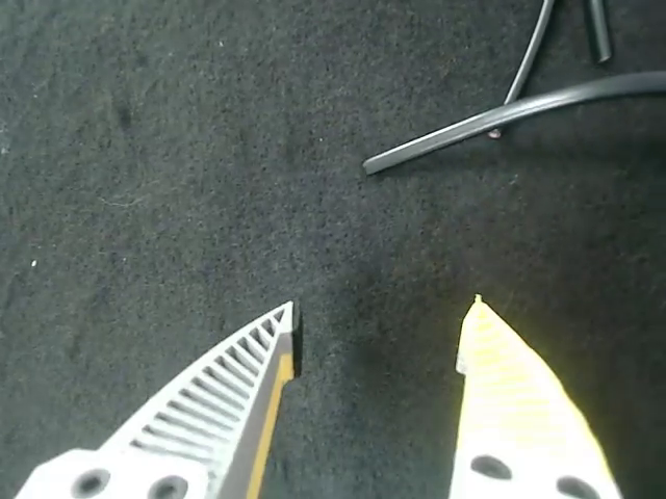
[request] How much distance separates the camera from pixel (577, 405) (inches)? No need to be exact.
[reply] Depth: 5 inches.
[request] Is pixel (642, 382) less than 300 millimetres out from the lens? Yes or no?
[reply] Yes
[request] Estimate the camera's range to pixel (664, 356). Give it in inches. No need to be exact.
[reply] 5 inches or so.
